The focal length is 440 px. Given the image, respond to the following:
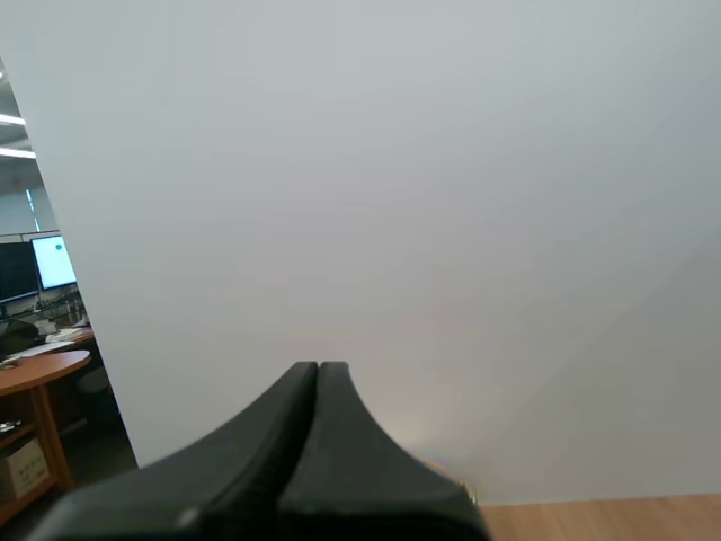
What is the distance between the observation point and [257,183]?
0.503 metres

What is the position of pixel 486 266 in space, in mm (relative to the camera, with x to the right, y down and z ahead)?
(130, -3, 486)

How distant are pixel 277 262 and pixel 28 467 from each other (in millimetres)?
1749

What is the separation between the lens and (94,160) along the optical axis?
52.3cm

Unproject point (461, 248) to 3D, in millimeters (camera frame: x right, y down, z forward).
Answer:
(103, -23, 486)

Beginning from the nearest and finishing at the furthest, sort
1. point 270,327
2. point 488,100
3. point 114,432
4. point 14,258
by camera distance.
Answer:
point 488,100
point 270,327
point 14,258
point 114,432

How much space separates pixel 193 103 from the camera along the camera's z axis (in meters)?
0.491

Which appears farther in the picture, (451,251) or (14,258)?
(14,258)

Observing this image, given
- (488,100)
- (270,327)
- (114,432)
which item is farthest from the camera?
(114,432)

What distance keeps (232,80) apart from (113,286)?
0.303 metres

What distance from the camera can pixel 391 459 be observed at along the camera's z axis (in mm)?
66

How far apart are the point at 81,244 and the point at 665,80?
0.685 meters

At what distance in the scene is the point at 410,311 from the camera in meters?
0.510

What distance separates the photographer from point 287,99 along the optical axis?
0.477 m

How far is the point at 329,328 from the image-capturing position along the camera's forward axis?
0.530m

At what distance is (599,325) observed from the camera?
1.573ft

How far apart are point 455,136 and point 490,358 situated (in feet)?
0.828

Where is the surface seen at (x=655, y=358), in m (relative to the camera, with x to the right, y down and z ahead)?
(0.315, 0.098, 0.477)

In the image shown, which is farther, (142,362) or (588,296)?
(142,362)

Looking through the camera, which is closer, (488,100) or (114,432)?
(488,100)

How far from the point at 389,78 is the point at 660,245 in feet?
1.094

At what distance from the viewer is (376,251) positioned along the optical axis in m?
0.501

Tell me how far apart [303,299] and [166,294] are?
0.590 feet
